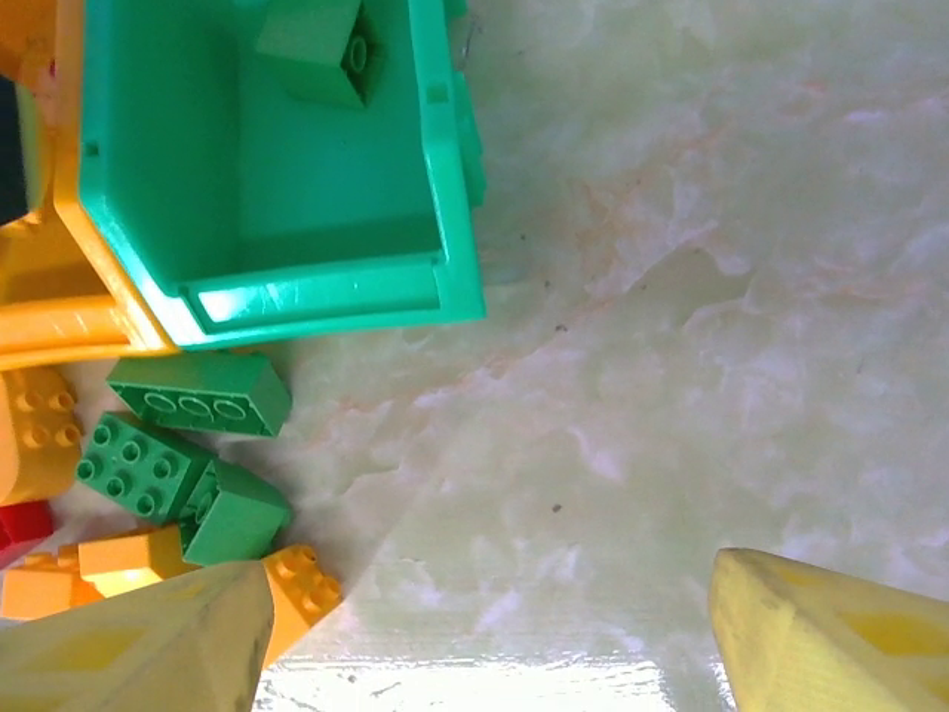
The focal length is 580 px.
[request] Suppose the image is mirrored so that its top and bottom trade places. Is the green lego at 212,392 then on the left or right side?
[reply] Left
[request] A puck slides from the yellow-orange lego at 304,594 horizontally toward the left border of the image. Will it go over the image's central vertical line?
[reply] No
